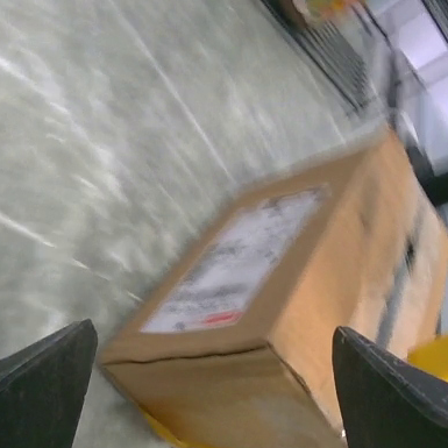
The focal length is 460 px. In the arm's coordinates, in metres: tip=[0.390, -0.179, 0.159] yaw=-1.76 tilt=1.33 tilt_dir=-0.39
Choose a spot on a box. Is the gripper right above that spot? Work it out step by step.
Box: at (339, 243)
Where the gripper would land: (52, 386)
Error right in the image ≈ 0.084 m
Error up in the image ≈ 0.065 m
Image right, in the arm's axes = (cos(yaw), sin(yaw)) = (cos(-1.76), sin(-1.76)) = (-0.188, -0.982)
Image up, in the arm's axes = (-sin(yaw), cos(yaw)) = (0.982, -0.188)
Move = error right × image right + error up × image up = 0.084 × (-0.188, -0.982) + 0.065 × (0.982, -0.188) = (0.048, -0.095) m
Goal = tip + move = (0.390, -0.179) + (0.048, -0.095) = (0.438, -0.274) m
Distance to move = √(0.048² + (-0.095)²) = 0.106 m
Lined up (within 0.02 m)? 0.106 ≥ 0.02, so no
